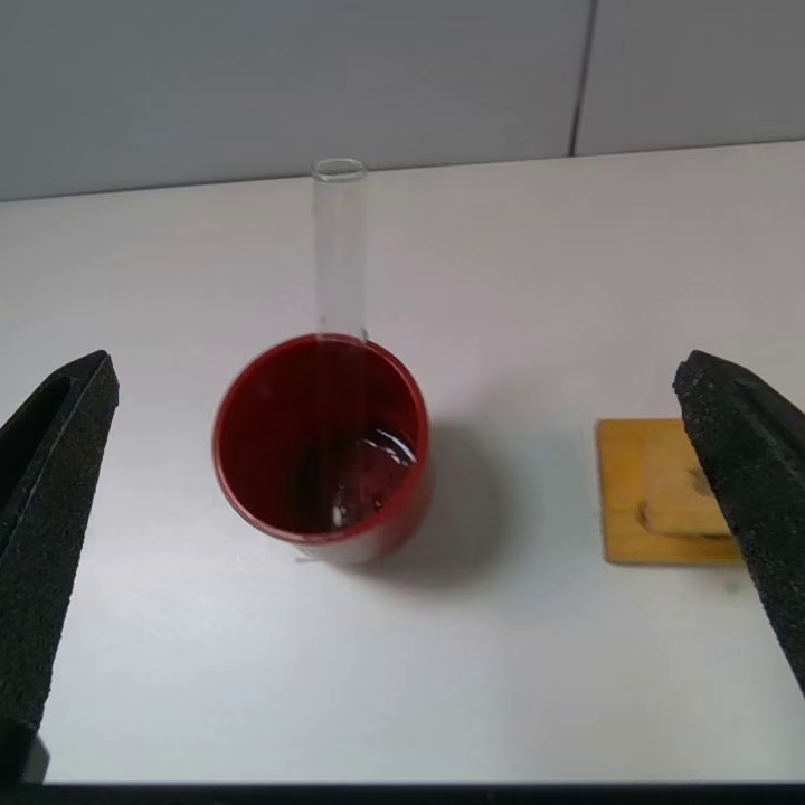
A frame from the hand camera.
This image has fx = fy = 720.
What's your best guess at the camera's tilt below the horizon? 68 degrees
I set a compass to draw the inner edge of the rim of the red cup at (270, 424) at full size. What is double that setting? 7.7 centimetres
